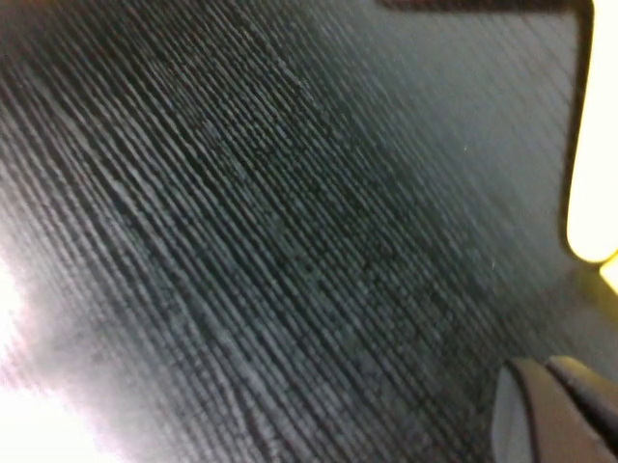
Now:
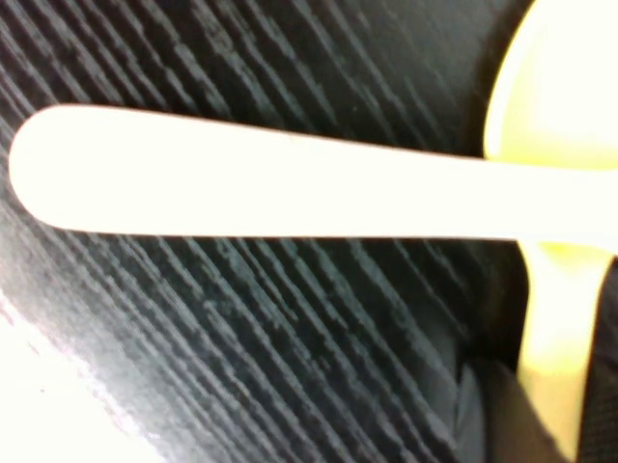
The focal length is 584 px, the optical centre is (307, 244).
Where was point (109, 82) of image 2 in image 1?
out of view
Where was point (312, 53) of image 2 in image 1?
out of view
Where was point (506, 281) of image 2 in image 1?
[580, 39]
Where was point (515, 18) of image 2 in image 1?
out of view
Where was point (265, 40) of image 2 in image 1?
out of view
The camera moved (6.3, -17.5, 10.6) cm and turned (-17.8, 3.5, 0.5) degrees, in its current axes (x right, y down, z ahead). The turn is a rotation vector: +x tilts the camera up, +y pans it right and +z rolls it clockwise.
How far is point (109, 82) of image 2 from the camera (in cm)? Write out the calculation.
Match in image 1: out of view, so can't triangulate
Estimated depth ≈ 11.2 cm
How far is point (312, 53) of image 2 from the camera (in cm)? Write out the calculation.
Match in image 1: out of view, so can't triangulate
Estimated depth ≈ 11.1 cm
